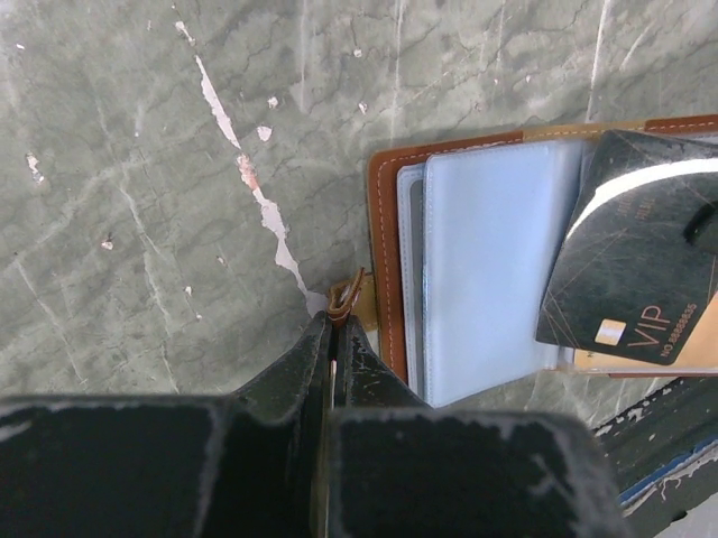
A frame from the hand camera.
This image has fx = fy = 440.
Camera-to-spot at pixel (38, 136) range?
a. 10.9cm b. 15.4cm

a

The spot at pixel (570, 205) vs the spot at pixel (274, 49), which is nearer the lens?
a. the spot at pixel (570, 205) b. the spot at pixel (274, 49)

b

From the camera's point of view, is the spot at pixel (429, 59) or the spot at pixel (583, 360) farther away?
a. the spot at pixel (583, 360) b. the spot at pixel (429, 59)

a

What depth would a depth sensor at the camera report for the spot at pixel (84, 364)?
a. 8.3cm b. 5.3cm c. 13.1cm

c

Estimate how far from the lens the spot at pixel (330, 244) is.
a. 42.0cm b. 24.6cm c. 14.4cm

c

how far between the spot at pixel (330, 244) and the spot at pixel (274, 49)
a. 5.9cm b. 3.0cm

a

Measure the straight-line distance from the spot at pixel (38, 136) to the spot at pixel (429, 59).
a. 18.1cm b. 49.4cm c. 11.0cm d. 29.9cm

c

